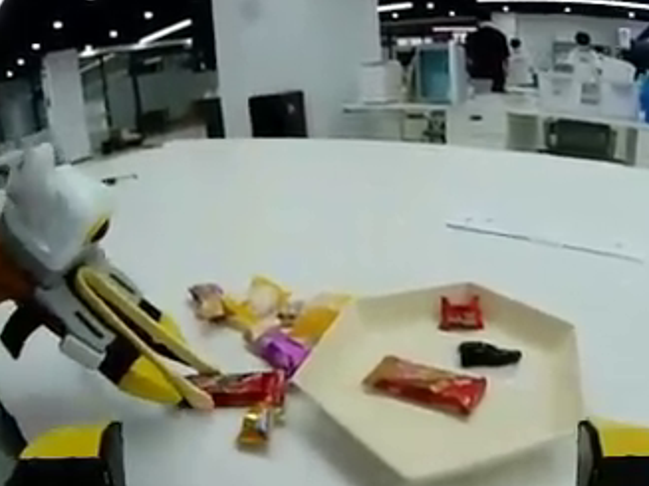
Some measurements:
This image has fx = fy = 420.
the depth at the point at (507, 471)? 215 mm.
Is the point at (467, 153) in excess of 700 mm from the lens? Yep.
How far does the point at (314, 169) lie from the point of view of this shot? 1038 mm.
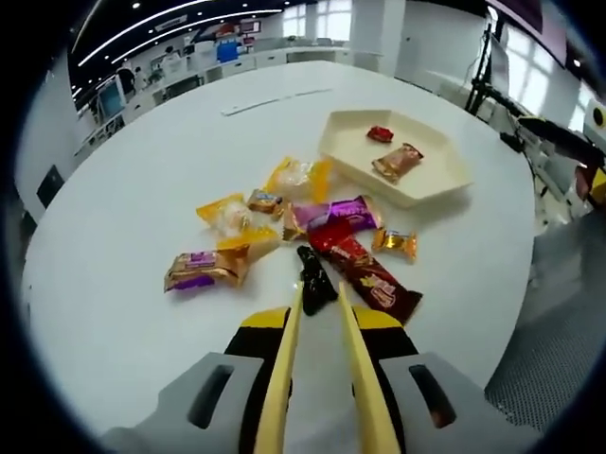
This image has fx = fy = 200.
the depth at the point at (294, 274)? 155 mm.
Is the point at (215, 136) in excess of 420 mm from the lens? Nope.
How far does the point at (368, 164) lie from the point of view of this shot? 237 mm.
